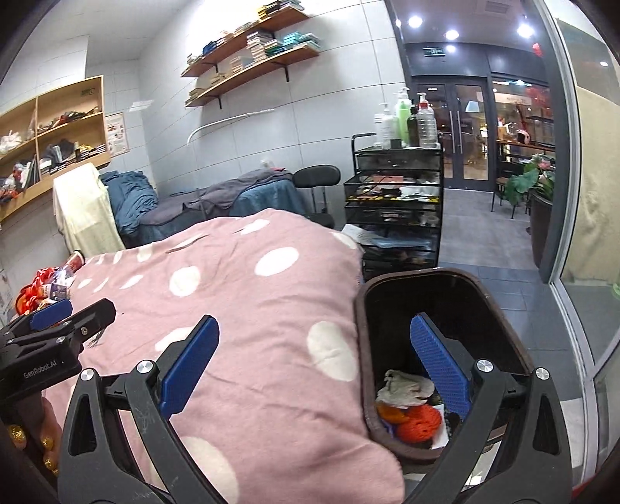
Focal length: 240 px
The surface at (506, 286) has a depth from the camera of 115.0 cm.
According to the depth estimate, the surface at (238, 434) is 12.5 cm from the camera.
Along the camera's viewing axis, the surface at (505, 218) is 228.8 cm out.
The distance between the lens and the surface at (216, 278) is 39.5 cm.
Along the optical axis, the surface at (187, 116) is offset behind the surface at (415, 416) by 147.9 cm.
